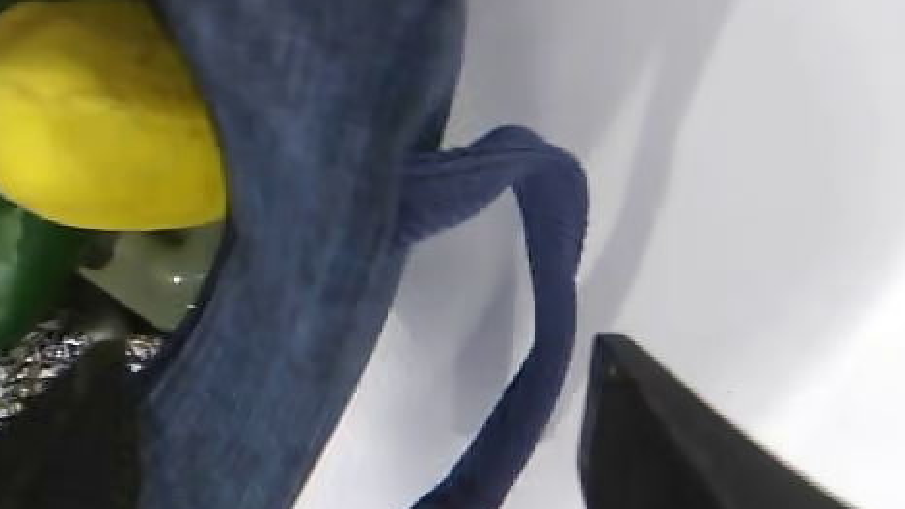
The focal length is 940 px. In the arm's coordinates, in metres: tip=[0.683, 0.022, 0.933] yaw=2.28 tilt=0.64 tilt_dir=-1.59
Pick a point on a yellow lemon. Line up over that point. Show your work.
Yellow lemon: at (83, 122)
Spot straight below the gripper: (613, 292)
Error right in the picture ~ -0.064 m
Error up in the picture ~ 0.039 m
Picture right, in the arm's axes = (cos(yaw), sin(yaw)) = (cos(2.28), sin(2.28)) = (-0.651, 0.759)
Picture up, in the arm's axes = (-sin(yaw), cos(yaw)) = (-0.759, -0.651)
Move = error right * picture right + error up * picture up = -0.064 * (-0.651, 0.759) + 0.039 * (-0.759, -0.651) = (0.012, -0.074) m
Target = tip + move = (0.683, 0.022) + (0.012, -0.074) = (0.695, -0.052) m
Distance to move = sqrt(0.012**2 + (-0.074)**2) = 0.075 m
Lined up before the move (within 0.02 m)? 0.075 >= 0.02, so no
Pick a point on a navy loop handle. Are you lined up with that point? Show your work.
Navy loop handle: at (454, 186)
Spot straight below the gripper: (613, 292)
Error right in the picture ~ 0.003 m
Error up in the picture ~ 0.028 m
Picture right, in the arm's axes = (cos(yaw), sin(yaw)) = (cos(2.28), sin(2.28)) = (-0.651, 0.759)
Picture up, in the arm's axes = (-sin(yaw), cos(yaw)) = (-0.759, -0.651)
Move = error right * picture right + error up * picture up = 0.003 * (-0.651, 0.759) + 0.028 * (-0.759, -0.651) = (-0.023, -0.016) m
Target = tip + move = (0.683, 0.022) + (-0.023, -0.016) = (0.660, 0.006) m
Distance to move = sqrt((-0.023)**2 + (-0.016)**2) = 0.028 m
Lined up (within 0.02 m)? 0.028 >= 0.02, so no
